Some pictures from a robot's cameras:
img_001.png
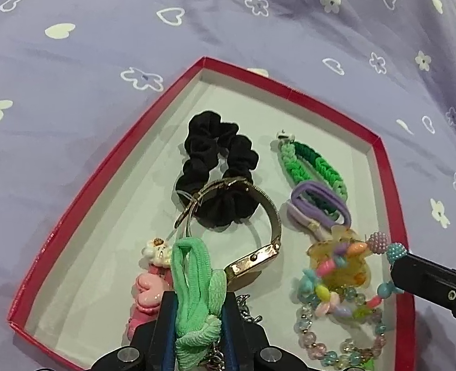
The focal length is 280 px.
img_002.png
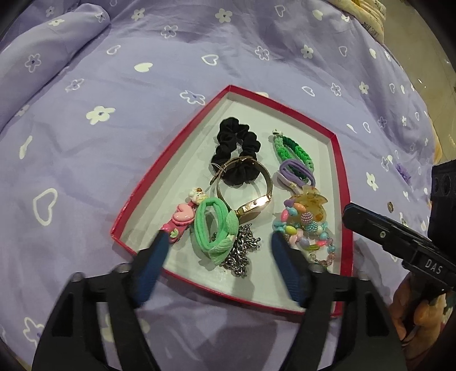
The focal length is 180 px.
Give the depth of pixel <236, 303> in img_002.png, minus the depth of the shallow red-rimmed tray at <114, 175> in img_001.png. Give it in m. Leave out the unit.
-0.040
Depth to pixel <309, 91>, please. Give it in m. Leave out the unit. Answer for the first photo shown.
0.338
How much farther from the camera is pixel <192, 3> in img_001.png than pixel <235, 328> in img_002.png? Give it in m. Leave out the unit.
0.228
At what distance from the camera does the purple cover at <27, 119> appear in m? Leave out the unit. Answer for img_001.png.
0.174
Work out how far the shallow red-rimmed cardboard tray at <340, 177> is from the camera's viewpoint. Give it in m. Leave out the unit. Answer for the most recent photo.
0.209
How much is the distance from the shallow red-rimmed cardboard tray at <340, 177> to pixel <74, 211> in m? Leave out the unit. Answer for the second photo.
0.321
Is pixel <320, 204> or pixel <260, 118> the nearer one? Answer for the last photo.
pixel <320, 204>
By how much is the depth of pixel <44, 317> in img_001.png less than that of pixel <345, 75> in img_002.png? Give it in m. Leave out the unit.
0.254
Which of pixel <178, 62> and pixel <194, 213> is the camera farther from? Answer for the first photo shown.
pixel <178, 62>
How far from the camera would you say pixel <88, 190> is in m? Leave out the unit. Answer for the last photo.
0.137
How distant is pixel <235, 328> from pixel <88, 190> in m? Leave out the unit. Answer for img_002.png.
0.180
